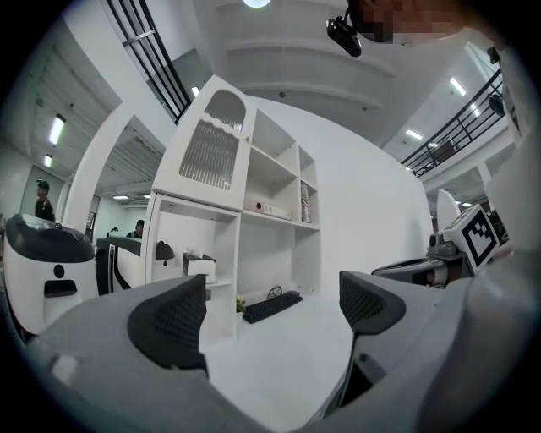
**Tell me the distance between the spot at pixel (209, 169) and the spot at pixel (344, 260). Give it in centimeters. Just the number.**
120

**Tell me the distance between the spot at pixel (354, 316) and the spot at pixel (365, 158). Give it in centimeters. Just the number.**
191

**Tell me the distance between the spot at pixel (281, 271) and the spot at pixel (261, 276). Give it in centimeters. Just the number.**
18

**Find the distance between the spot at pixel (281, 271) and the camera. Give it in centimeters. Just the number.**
107

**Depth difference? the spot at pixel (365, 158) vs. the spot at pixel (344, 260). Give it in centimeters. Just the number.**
34

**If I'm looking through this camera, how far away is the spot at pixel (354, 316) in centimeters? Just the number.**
6

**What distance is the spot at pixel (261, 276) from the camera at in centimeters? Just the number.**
104

